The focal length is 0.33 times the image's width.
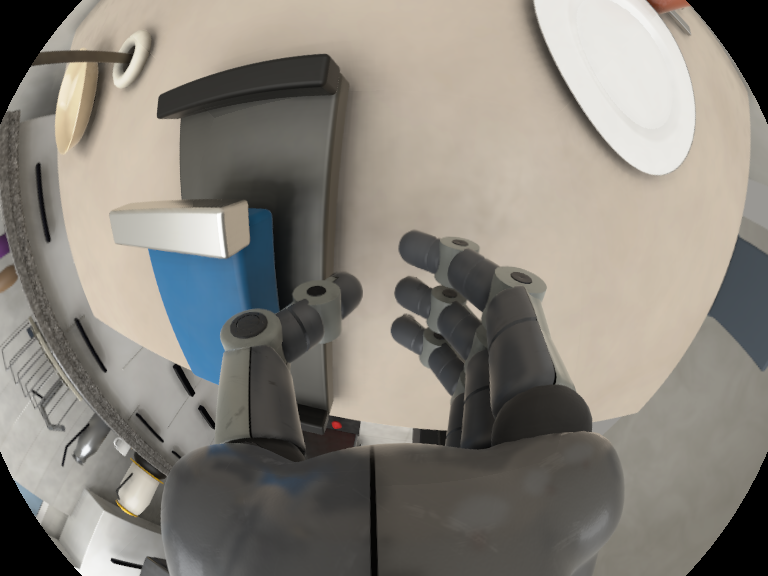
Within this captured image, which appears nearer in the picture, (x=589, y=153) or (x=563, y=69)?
(x=563, y=69)

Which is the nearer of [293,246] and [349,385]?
[293,246]

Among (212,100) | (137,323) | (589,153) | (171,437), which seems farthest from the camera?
(171,437)

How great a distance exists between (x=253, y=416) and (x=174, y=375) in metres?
1.54

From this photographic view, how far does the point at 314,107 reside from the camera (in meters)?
0.14

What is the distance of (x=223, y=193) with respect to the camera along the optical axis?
0.571ft

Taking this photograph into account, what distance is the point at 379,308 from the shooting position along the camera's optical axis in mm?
256

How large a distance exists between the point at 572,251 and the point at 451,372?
7.45 inches

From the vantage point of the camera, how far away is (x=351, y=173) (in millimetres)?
194

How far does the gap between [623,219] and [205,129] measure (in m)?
0.41

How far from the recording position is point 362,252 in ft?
0.75

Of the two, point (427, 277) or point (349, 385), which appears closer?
point (427, 277)

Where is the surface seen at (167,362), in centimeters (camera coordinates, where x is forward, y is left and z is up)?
(95.1, 115.8, -39.8)

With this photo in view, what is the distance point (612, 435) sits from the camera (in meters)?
1.60

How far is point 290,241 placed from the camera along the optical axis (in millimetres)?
191

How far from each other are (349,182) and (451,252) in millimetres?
124

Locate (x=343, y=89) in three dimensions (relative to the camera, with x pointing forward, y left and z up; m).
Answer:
(0.141, 0.029, 0.144)

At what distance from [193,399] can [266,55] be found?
1.75m

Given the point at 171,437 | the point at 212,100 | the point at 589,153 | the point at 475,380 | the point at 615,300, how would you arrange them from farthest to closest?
the point at 171,437
the point at 615,300
the point at 589,153
the point at 212,100
the point at 475,380

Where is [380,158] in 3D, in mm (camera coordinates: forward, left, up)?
(186, 3, 105)

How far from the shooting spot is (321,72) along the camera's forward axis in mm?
105

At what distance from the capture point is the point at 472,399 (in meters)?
0.08

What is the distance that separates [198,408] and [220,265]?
5.549ft
